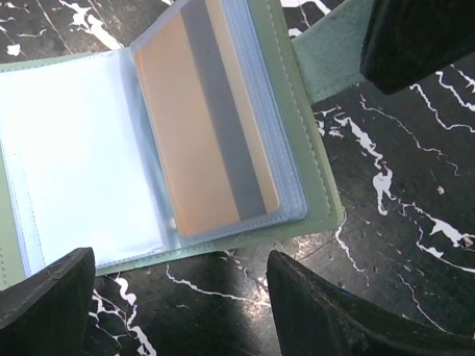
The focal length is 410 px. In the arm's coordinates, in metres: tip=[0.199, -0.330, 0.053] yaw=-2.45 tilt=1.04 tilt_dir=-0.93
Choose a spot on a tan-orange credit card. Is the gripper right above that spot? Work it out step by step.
Tan-orange credit card: pixel (217, 171)
Where the gripper would land: (174, 264)
Error right in the image ≈ 0.014 m
Error up in the image ≈ 0.034 m
Image right, in the arm's axes = (cos(yaw), sin(yaw)) = (cos(-2.45), sin(-2.45)) = (-0.770, -0.638)
Image up, in the arm's axes = (-sin(yaw), cos(yaw)) = (0.638, -0.770)
Move = error right * image right + error up * image up = 0.014 * (-0.770, -0.638) + 0.034 * (0.638, -0.770) = (0.011, -0.035) m
New position = tip + move = (0.199, -0.330) + (0.011, -0.035) = (0.210, -0.365) m
Distance to move = sqrt(0.011^2 + (-0.035)^2) = 0.037 m
Lined up (within 0.02 m)? 0.037 >= 0.02, so no
